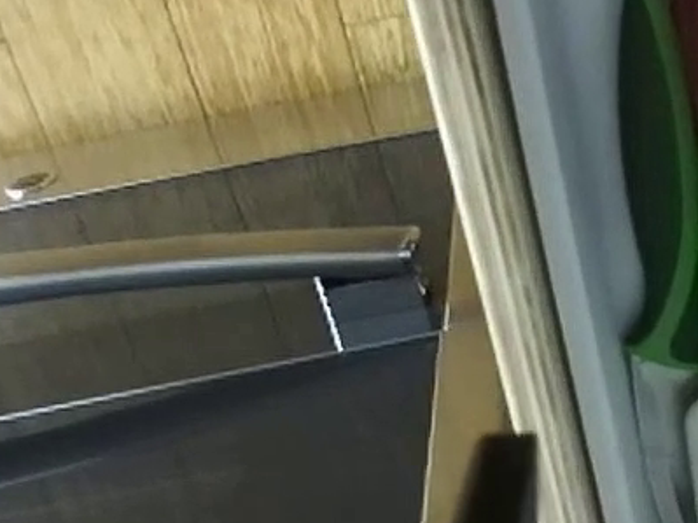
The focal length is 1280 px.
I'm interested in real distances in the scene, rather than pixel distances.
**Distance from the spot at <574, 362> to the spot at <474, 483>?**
205 millimetres

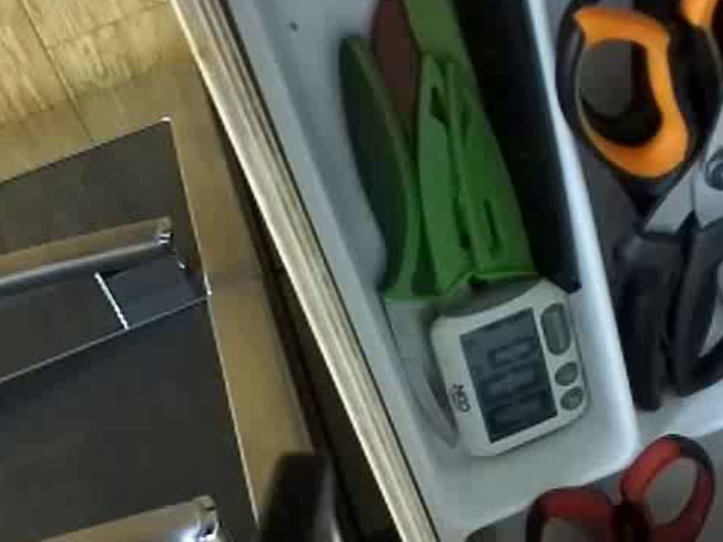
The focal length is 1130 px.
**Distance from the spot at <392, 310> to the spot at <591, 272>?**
86 millimetres

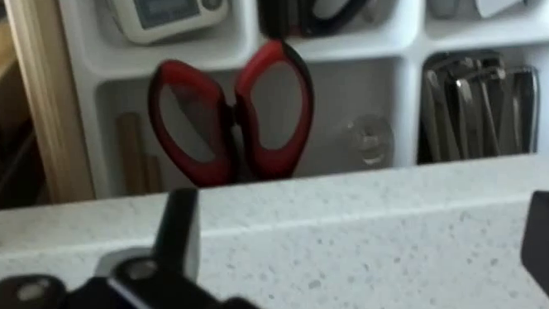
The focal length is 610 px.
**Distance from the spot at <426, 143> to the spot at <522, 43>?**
81 millimetres

